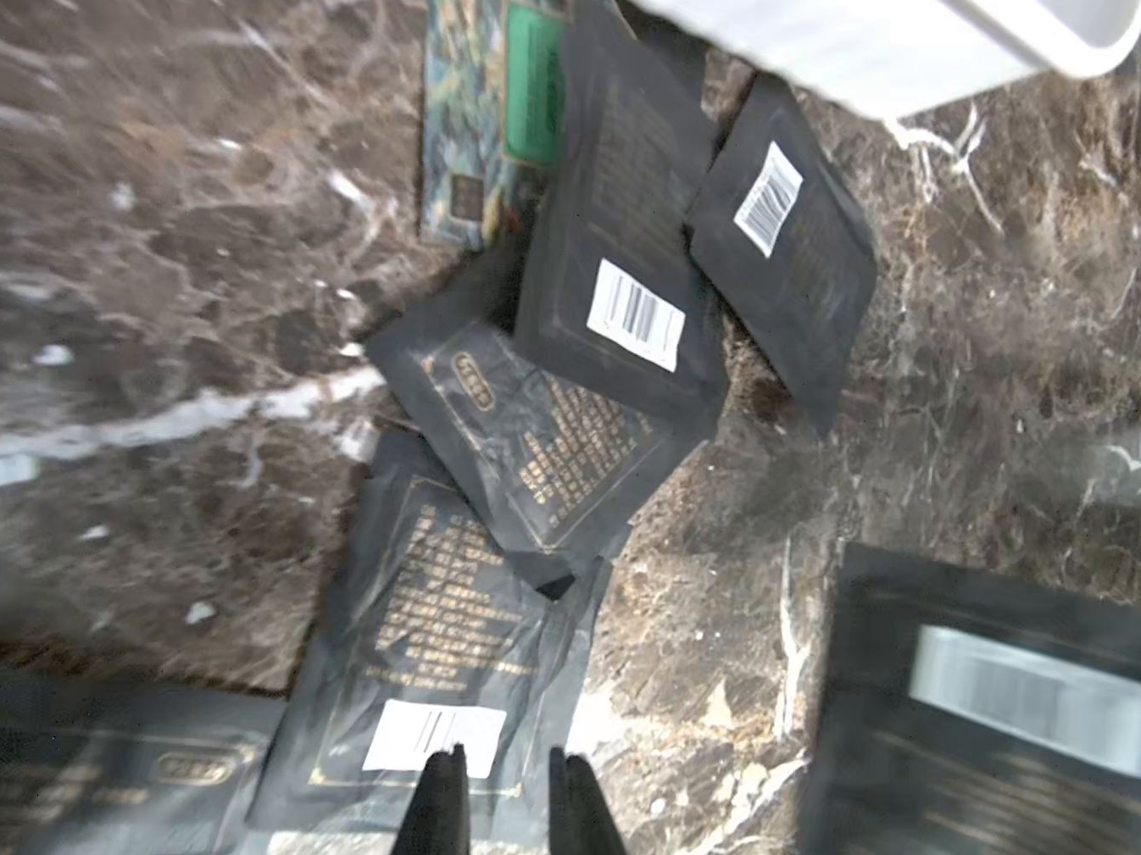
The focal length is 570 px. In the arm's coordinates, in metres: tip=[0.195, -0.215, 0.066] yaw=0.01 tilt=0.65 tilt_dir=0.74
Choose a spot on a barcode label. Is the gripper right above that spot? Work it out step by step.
Barcode label: at (410, 730)
Going straight down, the gripper lands at: (419, 667)
Offset right in the picture ≈ -0.002 m
Offset up in the picture ≈ -0.015 m
Picture right, in the arm's axes = (cos(yaw), sin(yaw)) = (cos(0.01), sin(0.01)) = (1.000, 0.010)
Picture up, in the arm's axes = (-sin(yaw), cos(yaw)) = (-0.010, 1.000)
Move = offset right · picture right + offset up · picture up = -0.002 · (1.000, 0.010) + (-0.015) · (-0.010, 1.000) = (-0.002, -0.015) m
Target = tip + move = (0.195, -0.215) + (-0.002, -0.015) = (0.193, -0.230) m
Distance to move = √((-0.002)² + (-0.015)²) = 0.015 m
Lined up (within 0.02 m)? 0.015 < 0.02, so yes
